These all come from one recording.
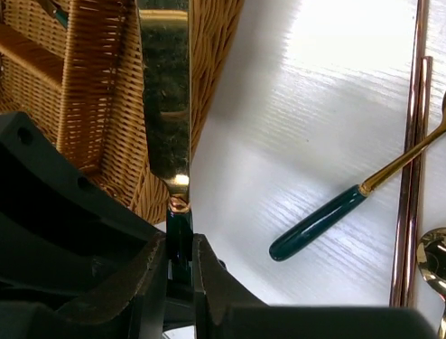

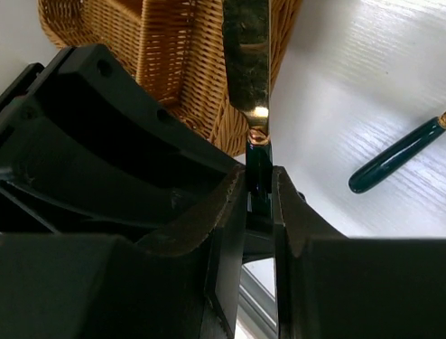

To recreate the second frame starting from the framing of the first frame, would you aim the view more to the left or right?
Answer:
left
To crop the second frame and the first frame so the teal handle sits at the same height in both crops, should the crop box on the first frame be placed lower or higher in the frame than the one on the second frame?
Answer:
lower
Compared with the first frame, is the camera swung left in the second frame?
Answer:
yes
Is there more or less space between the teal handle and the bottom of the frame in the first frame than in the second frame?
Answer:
less
